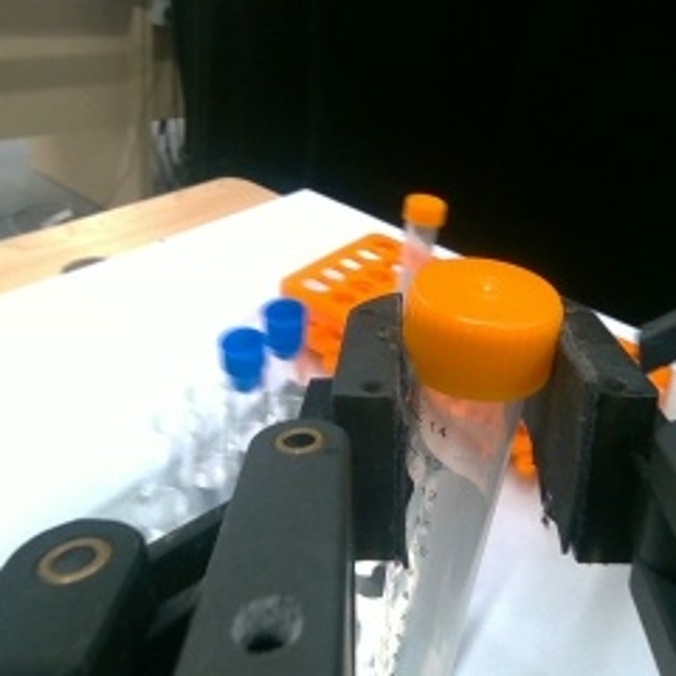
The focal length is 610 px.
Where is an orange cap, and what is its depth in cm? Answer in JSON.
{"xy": [483, 328], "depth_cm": 8.6}
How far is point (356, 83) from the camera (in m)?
1.309
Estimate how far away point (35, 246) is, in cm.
49.9
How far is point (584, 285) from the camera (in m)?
1.173
